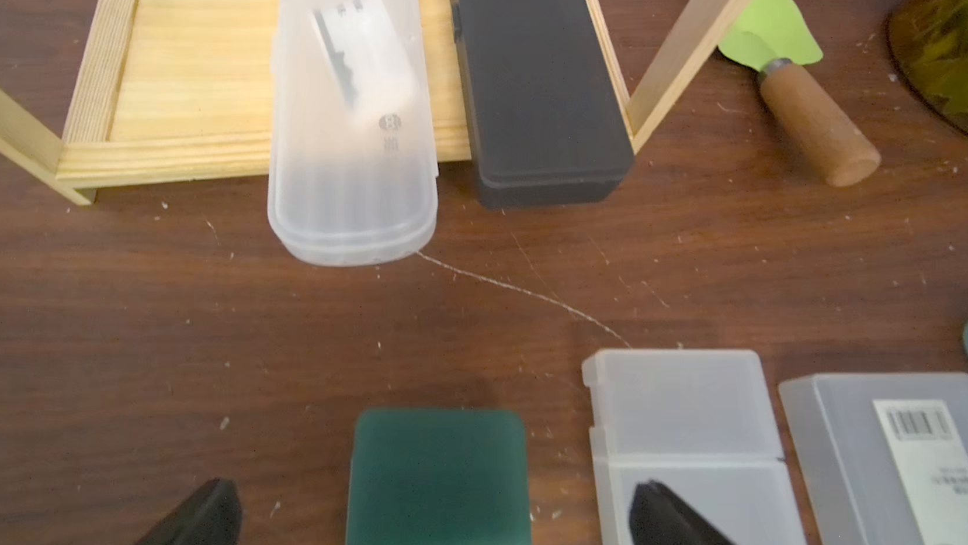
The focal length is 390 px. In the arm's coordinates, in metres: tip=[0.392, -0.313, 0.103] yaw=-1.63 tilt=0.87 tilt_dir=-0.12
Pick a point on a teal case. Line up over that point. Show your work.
Teal case: pixel (439, 501)
Going straight down, the gripper lands at: (426, 468)
Gap right in the image ≈ 0.005 m
Gap up in the image ≈ -0.010 m
Image right, in the arm's axes = (cos(yaw), sin(yaw)) = (cos(-1.63), sin(-1.63)) = (-0.059, -0.998)
Image up, in the arm's axes = (-sin(yaw), cos(yaw)) = (0.998, -0.059)
Move = gap right · image right + gap up · image up = 0.005 · (-0.059, -0.998) + (-0.010) · (0.998, -0.059) = (-0.010, -0.004) m
Target = tip + move = (0.392, -0.313) + (-0.010, -0.004) = (0.382, -0.317) m
Distance to move = √((-0.010)² + (-0.004)²) = 0.011 m
Lined up already (within 0.02 m)? 0.011 < 0.02, so yes
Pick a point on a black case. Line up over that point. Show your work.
Black case: pixel (548, 133)
Going straight down, the gripper lands at: (426, 468)
Gap right in the image ≈ 0.053 m
Gap up in the image ≈ 0.128 m
Image right, in the arm's axes = (cos(yaw), sin(yaw)) = (cos(-1.63), sin(-1.63)) = (-0.059, -0.998)
Image up, in the arm's axes = (-sin(yaw), cos(yaw)) = (0.998, -0.059)
Move = gap right · image right + gap up · image up = 0.053 · (-0.059, -0.998) + 0.128 · (0.998, -0.059) = (0.125, -0.060) m
Target = tip + move = (0.392, -0.313) + (0.125, -0.060) = (0.517, -0.373) m
Distance to move = √(0.125² + (-0.060)²) = 0.139 m
Lined up already (within 0.02 m)? 0.139 ≥ 0.02, so no
